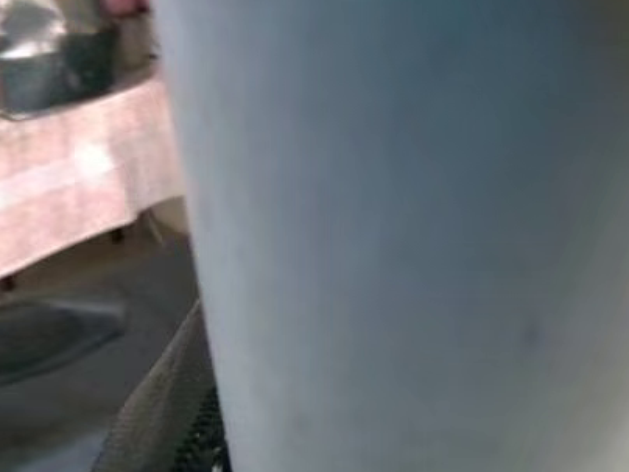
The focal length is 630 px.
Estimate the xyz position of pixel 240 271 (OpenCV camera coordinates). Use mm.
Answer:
(-6, 3, 55)

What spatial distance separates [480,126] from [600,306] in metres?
0.017

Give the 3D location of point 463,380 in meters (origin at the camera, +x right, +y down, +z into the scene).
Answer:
(0.012, 0.012, 0.051)

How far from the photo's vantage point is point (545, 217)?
0.043m

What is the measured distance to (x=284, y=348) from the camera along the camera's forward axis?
0.056 m

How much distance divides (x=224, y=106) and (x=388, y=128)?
14 millimetres

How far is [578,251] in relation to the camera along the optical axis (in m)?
0.044

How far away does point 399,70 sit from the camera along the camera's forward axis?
0.040m

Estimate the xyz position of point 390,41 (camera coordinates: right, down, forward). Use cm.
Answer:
(0.5, -1.2, 3.9)

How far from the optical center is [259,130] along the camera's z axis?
47 millimetres

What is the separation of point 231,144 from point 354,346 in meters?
0.019

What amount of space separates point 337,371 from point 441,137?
2.3 cm

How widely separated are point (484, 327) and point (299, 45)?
0.082 ft

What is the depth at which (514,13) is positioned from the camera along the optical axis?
37 millimetres

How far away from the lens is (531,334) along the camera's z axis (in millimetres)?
47

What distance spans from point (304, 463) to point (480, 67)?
0.128 ft

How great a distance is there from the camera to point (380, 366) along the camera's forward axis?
52 mm

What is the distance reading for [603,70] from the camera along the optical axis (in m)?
0.038
